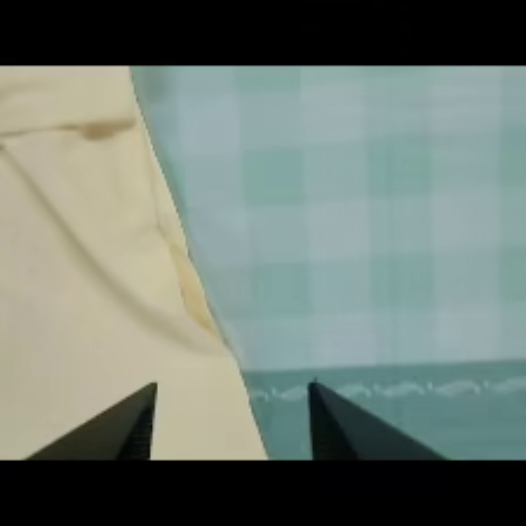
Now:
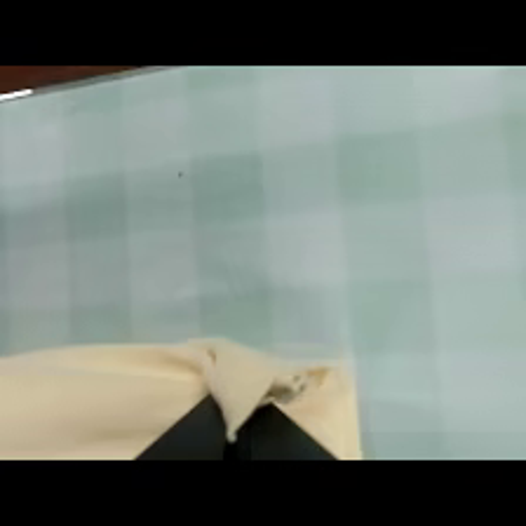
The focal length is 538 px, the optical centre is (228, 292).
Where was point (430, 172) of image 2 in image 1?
out of view
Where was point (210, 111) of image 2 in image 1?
out of view
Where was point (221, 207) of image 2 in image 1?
out of view
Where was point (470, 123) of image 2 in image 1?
out of view
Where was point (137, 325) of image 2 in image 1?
out of view
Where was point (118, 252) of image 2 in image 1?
out of view
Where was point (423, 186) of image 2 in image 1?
out of view
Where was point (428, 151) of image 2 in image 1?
out of view
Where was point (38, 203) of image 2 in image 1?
out of view
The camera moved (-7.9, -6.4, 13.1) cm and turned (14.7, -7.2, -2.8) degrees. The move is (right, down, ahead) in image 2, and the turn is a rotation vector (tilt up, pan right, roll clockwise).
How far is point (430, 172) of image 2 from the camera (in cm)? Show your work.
Same point in image 1: out of view, so can't triangulate
Depth by eye ≈ 26.3 cm
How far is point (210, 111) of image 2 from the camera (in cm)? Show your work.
Same point in image 1: out of view, so can't triangulate
Depth by eye ≈ 30.1 cm
